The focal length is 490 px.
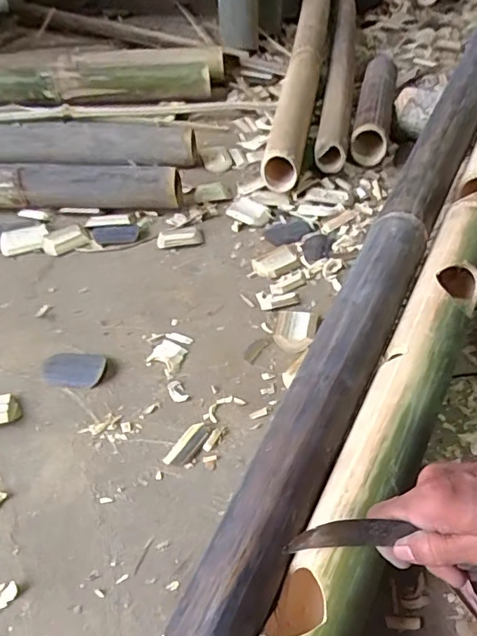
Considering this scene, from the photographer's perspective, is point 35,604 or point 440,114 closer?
point 35,604

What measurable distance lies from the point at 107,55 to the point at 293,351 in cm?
73.3

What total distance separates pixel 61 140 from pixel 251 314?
445mm

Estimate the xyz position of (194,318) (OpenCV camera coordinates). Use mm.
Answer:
(-49, 13, 621)

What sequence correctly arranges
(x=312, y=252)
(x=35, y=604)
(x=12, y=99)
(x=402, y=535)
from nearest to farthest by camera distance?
1. (x=402, y=535)
2. (x=35, y=604)
3. (x=312, y=252)
4. (x=12, y=99)

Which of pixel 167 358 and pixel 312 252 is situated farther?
pixel 312 252

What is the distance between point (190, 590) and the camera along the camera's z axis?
1.085 feet

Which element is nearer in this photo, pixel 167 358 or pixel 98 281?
pixel 167 358

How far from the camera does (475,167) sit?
0.63m

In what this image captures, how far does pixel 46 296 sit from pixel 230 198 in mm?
297

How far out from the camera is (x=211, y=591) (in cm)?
31.6

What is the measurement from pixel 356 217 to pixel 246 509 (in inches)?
18.98

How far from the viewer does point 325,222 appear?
0.72 metres

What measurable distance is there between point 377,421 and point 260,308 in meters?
0.25

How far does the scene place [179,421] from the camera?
0.51 metres

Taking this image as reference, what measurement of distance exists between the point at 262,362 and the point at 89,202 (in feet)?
1.18

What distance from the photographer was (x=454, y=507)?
0.917 feet

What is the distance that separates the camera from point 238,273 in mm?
674

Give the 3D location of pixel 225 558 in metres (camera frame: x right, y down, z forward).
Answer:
(-0.009, 0.181, 0.333)

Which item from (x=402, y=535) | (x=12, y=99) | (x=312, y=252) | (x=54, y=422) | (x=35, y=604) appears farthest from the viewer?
(x=12, y=99)

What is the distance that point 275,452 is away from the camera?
39.0 cm

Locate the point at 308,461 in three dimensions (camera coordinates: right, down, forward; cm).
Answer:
(6.0, 12.3, 38.9)

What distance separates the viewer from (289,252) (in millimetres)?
691
